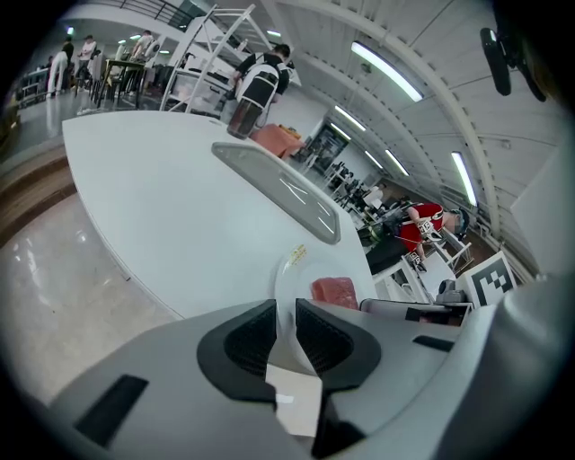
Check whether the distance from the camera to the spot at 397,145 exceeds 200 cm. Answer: yes
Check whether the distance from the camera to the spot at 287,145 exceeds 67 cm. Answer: yes
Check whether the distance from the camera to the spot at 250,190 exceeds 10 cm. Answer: yes
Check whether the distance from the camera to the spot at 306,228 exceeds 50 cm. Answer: no
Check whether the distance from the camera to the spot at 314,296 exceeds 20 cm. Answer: no
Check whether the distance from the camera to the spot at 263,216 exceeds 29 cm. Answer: no
